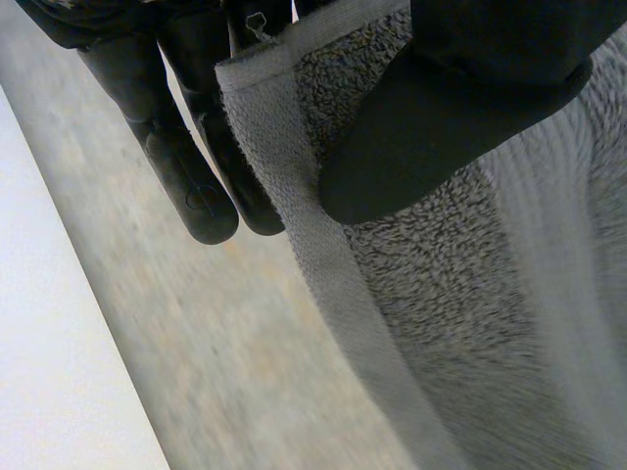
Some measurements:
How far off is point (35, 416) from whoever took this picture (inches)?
18 inches
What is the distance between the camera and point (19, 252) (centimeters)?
56 centimeters
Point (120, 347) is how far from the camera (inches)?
22 inches
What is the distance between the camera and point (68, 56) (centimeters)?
75 centimeters
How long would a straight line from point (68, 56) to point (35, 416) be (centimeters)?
67 centimeters
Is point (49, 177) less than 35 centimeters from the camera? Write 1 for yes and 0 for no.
0
